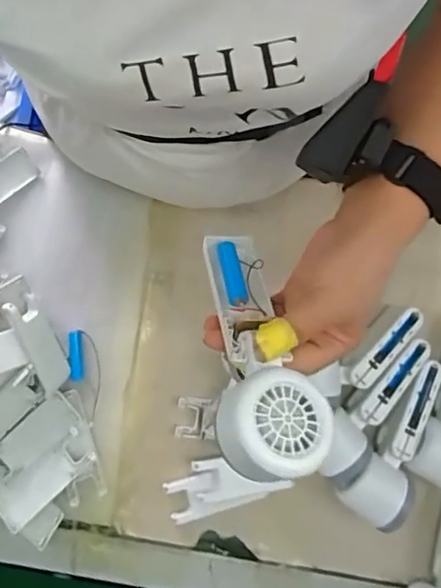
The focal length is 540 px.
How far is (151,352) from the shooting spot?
59.5cm

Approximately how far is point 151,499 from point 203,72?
1.511ft

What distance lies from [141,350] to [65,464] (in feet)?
0.442

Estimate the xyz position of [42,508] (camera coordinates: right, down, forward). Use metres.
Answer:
(-0.178, 0.203, 0.546)

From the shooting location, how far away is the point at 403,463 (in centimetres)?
59.2

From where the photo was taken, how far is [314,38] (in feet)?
0.786

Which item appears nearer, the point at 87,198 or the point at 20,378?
the point at 20,378

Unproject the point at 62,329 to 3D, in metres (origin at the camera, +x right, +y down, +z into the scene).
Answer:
(-0.172, 0.034, 0.567)

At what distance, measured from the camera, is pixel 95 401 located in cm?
57.7

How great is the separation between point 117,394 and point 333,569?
272mm

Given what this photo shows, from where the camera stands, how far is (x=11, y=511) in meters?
0.535

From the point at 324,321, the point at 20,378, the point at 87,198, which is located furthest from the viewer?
the point at 87,198

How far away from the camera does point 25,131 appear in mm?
580

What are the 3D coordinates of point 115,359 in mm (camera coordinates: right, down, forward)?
(-117, 65, 585)

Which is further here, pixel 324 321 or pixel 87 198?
pixel 87 198

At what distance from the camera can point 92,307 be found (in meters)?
0.579

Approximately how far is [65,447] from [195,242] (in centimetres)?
25.1

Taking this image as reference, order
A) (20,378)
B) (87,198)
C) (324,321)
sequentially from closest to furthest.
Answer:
(324,321), (20,378), (87,198)

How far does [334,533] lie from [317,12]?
1.725ft

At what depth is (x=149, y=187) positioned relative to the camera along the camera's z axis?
506 mm

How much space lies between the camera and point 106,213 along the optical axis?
589 mm

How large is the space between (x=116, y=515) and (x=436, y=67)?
0.494 meters

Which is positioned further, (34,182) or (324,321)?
(34,182)
